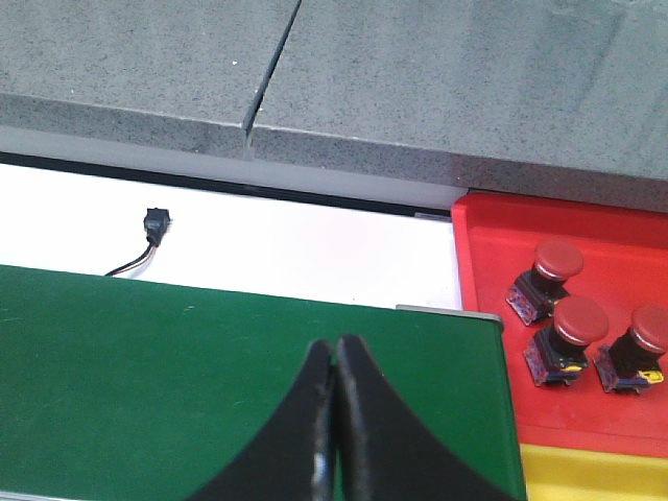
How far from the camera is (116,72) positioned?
0.52 metres

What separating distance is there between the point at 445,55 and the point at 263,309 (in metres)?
0.39

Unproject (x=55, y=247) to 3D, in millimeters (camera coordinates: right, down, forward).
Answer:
(-254, 9, 479)

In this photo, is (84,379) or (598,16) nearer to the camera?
(84,379)

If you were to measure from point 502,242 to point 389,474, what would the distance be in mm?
489

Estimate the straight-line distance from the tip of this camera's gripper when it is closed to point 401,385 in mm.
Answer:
230

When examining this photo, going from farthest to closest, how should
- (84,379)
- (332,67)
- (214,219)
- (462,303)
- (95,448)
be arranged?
(332,67) > (214,219) > (462,303) > (84,379) > (95,448)

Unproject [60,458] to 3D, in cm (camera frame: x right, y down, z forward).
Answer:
(-15.0, 12.2, 28.8)

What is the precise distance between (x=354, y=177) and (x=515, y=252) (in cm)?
17.7

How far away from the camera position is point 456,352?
0.35 metres

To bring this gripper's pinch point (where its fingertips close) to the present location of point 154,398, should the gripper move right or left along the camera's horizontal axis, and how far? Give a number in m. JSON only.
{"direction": "left", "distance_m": 0.110}

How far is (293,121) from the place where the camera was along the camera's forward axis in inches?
18.97

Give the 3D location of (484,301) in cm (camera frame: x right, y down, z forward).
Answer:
(14.0, 5.7, 46.9)

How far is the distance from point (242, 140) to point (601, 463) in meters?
0.38

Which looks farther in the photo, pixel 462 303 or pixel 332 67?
pixel 332 67

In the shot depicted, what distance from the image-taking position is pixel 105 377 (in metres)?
0.32

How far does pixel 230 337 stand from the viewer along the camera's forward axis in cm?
34.8

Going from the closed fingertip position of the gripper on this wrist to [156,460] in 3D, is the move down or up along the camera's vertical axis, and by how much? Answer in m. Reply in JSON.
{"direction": "down", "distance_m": 0.093}

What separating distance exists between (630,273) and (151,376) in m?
0.45

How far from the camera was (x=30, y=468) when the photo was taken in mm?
283

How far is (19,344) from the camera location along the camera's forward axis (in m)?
0.33

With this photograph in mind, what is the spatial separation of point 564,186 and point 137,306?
38.2 centimetres

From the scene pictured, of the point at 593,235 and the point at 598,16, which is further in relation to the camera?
the point at 598,16

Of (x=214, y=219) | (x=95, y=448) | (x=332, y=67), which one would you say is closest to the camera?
(x=95, y=448)

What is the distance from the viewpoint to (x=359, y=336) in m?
0.35

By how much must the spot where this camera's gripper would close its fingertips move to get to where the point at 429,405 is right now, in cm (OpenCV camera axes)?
(5.9, 7.4, 21.0)

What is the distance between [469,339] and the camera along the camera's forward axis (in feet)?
1.18
